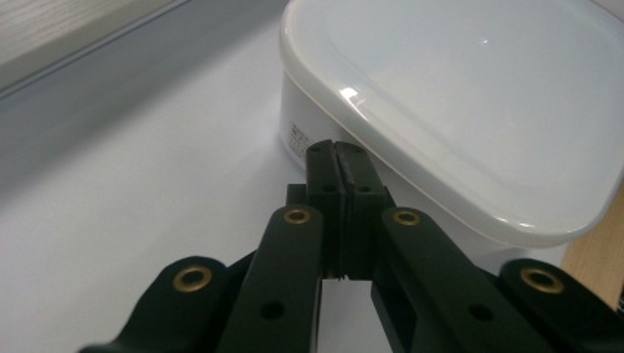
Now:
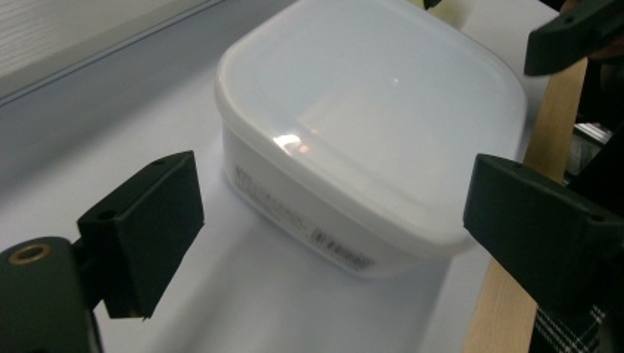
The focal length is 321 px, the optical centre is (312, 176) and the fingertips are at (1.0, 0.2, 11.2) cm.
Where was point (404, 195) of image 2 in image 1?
[483, 167]
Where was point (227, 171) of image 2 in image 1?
[282, 132]
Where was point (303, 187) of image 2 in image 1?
[364, 149]
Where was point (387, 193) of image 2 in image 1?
[465, 162]
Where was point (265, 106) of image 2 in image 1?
[330, 56]
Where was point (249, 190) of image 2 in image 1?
[303, 152]
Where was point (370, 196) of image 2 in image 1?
[444, 162]
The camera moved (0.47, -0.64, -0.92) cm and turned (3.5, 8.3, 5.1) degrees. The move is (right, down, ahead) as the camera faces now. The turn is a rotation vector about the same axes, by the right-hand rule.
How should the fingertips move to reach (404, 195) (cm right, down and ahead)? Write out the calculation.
In image 1: (483, 167)
Lens distortion: small
Without the rotation = (483, 167) rotated by (-3.5, -8.3, -5.1) degrees = (427, 174)
Disparity in x = 427 - 404 = 23 px
Pixels from centre = 427 - 312 = 115 px
Depth = (focal length · move right - pixels from centre · move ahead) / disparity = (321 · 0.47 - 115 · (-0.92)) / 23 = (150.87 - (-105.8)) / 23 = 256.67 / 23 = 11.2 cm
Right of the camera = (x - centre x) · depth / focal length = (404 - 312) · 11.2 / 321 = 3.2 cm
Down from the camera = (y - centre y) · depth / focal length = (195 - 176) · 11.2 / 321 = 0.7 cm
Offset = (right, down, depth) - fingertips = (3.2, 0.7, 11.2) - (1.0, 0.2, 11.2) = (2.2, 0.5, 0.0) cm
Between the fingers? maybe
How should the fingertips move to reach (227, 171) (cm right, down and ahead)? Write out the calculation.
In image 1: (282, 132)
Lens distortion: small
Without the rotation = (282, 132) rotated by (-3.5, -8.3, -5.1) degrees = (231, 156)
Disparity in y = 156 - 171 = -15 px
Pixels from centre = 156 - 176 = -20 px
Depth = (focal length · move down - pixels from centre · move ahead) / disparity = (321 · (-0.64) - (-20) · (-0.92)) / (-15) = (-205.44 - 18.4) / (-15) = -223.84 / (-15) = 14.9 cm
Right of the camera = (x - centre x) · depth / focal length = (227 - 312) · 14.9 / 321 = -3.9 cm
Down from the camera = (y - centre y) · depth / focal length = (171 - 176) · 14.9 / 321 = -0.2 cm
Offset = (right, down, depth) - fingertips = (-3.9, -0.2, 14.9) - (1.0, 0.2, 11.2) = (-4.9, -0.4, 3.7) cm
Between the fingers? no
